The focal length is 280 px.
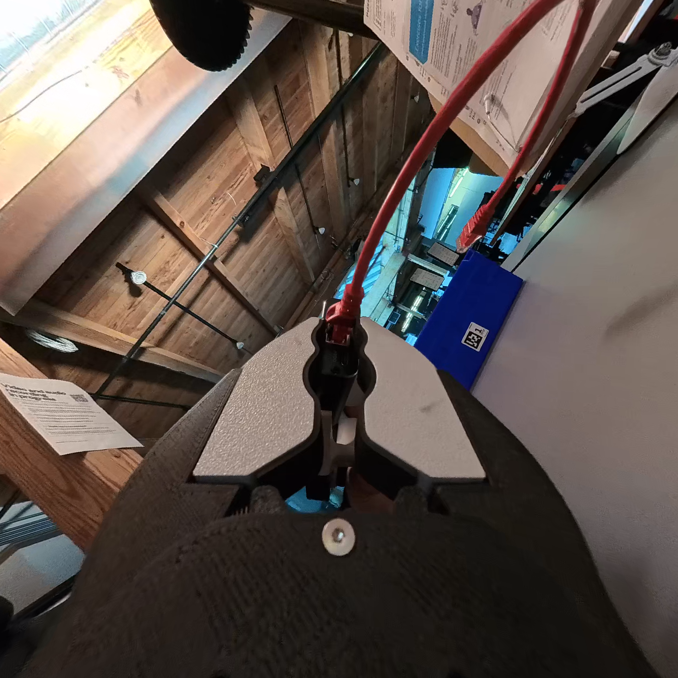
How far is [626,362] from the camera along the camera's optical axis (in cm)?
15.4

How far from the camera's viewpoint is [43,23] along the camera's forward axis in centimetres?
112.9

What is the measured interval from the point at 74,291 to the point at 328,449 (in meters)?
3.210

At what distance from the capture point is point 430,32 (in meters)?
0.406

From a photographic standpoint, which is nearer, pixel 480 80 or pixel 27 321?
pixel 480 80

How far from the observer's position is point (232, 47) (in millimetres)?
1005

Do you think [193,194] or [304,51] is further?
[304,51]

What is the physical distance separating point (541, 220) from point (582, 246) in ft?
1.252

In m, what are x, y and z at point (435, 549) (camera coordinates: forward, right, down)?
(0.049, 0.016, 0.036)

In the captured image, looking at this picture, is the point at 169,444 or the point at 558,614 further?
the point at 169,444

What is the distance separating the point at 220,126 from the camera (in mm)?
2763

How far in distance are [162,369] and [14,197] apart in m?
2.675

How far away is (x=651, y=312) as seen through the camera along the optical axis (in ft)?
0.515

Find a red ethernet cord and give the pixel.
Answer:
[388,198]

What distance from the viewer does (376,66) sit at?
4.162 m

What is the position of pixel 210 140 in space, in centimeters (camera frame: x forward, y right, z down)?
(275.5, -124.0, -192.4)

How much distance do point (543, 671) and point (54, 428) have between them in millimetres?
1169

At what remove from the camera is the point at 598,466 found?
5.29 inches
